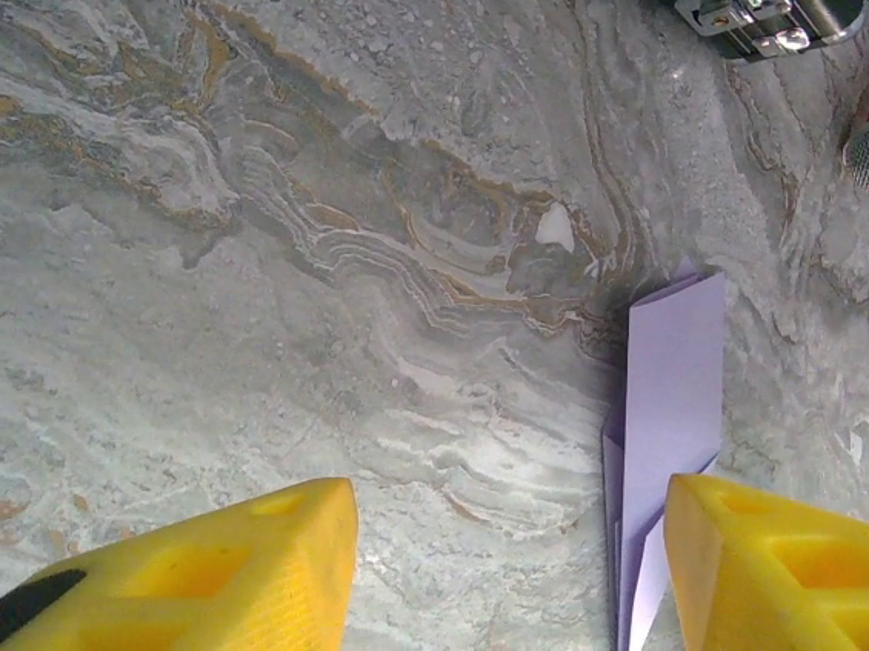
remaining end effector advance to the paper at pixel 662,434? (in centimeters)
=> 16.4 centimeters
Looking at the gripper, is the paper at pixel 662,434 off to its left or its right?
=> Right
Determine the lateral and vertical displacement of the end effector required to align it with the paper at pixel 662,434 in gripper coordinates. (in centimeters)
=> 7.5 centimeters to the right and 12.1 centimeters down
